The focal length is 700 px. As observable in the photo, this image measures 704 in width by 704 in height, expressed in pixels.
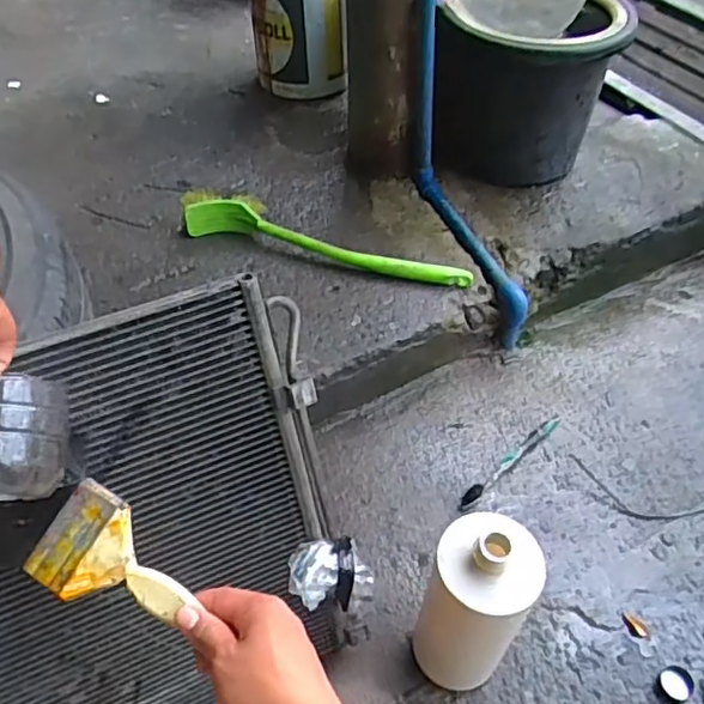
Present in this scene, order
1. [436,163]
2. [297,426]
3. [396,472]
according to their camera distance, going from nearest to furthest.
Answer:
[297,426] < [396,472] < [436,163]

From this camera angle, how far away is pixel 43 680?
0.55 m

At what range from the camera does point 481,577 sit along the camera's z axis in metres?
0.50

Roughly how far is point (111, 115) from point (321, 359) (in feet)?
2.10

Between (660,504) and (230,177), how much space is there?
716 millimetres

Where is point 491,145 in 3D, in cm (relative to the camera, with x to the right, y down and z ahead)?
(19.1, -28.3, 95.4)

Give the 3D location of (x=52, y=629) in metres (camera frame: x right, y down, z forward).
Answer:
(-0.229, 0.212, 0.532)

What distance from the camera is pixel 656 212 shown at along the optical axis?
949mm

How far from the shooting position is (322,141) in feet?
3.58

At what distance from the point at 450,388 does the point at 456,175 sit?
1.079 ft

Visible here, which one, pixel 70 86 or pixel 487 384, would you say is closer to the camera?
pixel 487 384

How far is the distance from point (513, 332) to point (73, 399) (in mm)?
568

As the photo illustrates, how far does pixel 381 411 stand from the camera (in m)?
0.86

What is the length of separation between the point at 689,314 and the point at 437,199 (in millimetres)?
381

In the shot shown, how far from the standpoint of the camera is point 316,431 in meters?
0.83

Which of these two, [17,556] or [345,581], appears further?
[345,581]

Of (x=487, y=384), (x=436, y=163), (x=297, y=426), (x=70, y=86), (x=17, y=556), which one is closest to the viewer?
(x=17, y=556)

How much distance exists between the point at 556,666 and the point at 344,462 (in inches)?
11.85

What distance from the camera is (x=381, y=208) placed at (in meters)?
0.97

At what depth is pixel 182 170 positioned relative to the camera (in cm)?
103.8

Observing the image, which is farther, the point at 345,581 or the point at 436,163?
the point at 436,163

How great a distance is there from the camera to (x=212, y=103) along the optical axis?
1.18 m

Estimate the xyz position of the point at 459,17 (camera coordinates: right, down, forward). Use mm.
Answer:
(135, -422, 878)
